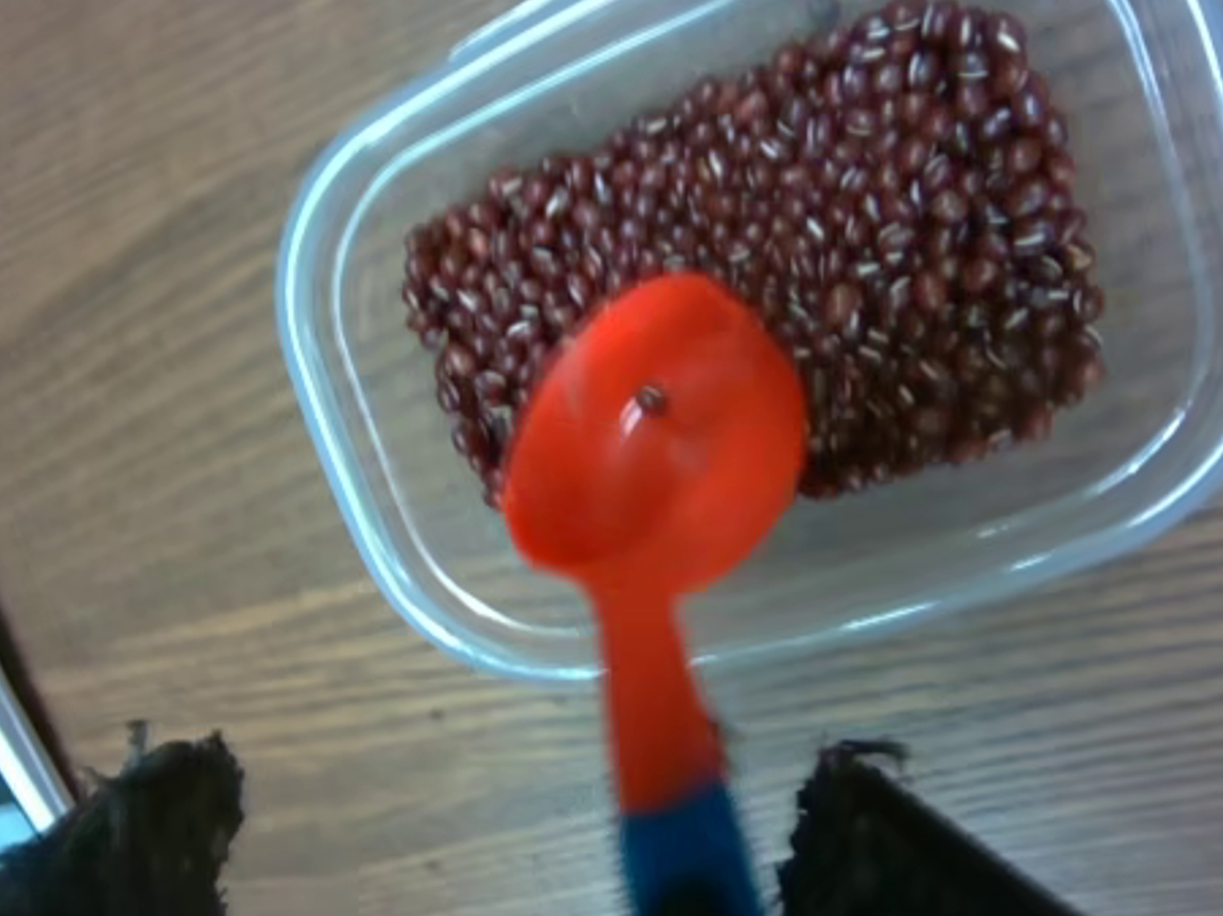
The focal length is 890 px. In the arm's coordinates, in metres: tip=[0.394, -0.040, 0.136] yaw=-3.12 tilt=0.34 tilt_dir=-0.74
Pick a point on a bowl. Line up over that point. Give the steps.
Bowl: pixel (1194, 186)
Spot straight below the gripper: (663, 496)
Offset right in the image ≈ 0.085 m
Offset up in the image ≈ 0.069 m
Image right, in the arm's axes = (cos(yaw), sin(yaw)) = (cos(-3.12), sin(-3.12)) = (-1.000, -0.022)
Image up, in the arm's axes = (-sin(yaw), cos(yaw)) = (0.022, -1.000)
Move = offset right × image right + offset up × image up = 0.085 × (-1.000, -0.022) + 0.069 × (0.022, -1.000) = (-0.083, -0.071) m
Goal = tip + move = (0.394, -0.040) + (-0.083, -0.071) = (0.311, -0.111) m
Length of the move = √((-0.083)² + (-0.071)²) = 0.109 m
Lined up already (within 0.02 m)? 0.109 ≥ 0.02, so no
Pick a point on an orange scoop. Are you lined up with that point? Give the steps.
Orange scoop: pixel (656, 460)
Spot straight below the gripper: (663, 496)
Offset right in the image ≈ 0.007 m
Offset up in the image ≈ 0.025 m
Image right, in the arm's axes = (cos(yaw), sin(yaw)) = (cos(-3.12), sin(-3.12)) = (-1.000, -0.022)
Image up, in the arm's axes = (-sin(yaw), cos(yaw)) = (0.022, -1.000)
Move = offset right × image right + offset up × image up = 0.007 × (-1.000, -0.022) + 0.025 × (0.022, -1.000) = (-0.006, -0.025) m
Goal = tip + move = (0.394, -0.040) + (-0.006, -0.025) = (0.388, -0.065) m
Length of the move = √((-0.006)² + (-0.025)²) = 0.026 m
Lined up (within 0.02 m)? 0.026 ≥ 0.02, so no
